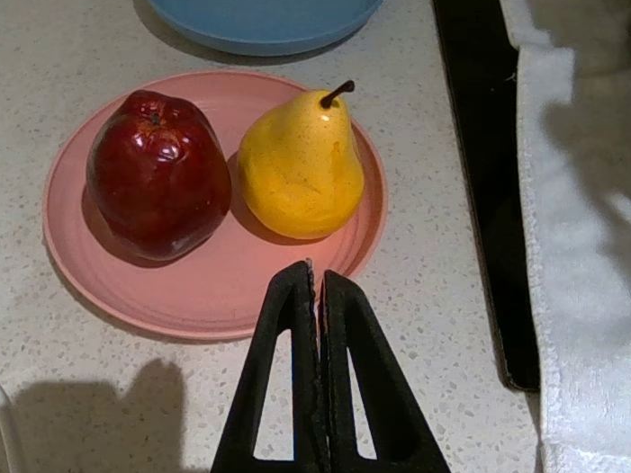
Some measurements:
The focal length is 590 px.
> If you stood in front of the camera, facing it, which way, right or left, would you turn your head to look straight at the apple? Answer in JSON.
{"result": "right"}
> Which side edge of the image, left or right, would the apple reach first if pushed sideways along the shortest route out? Answer in JSON.
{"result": "left"}
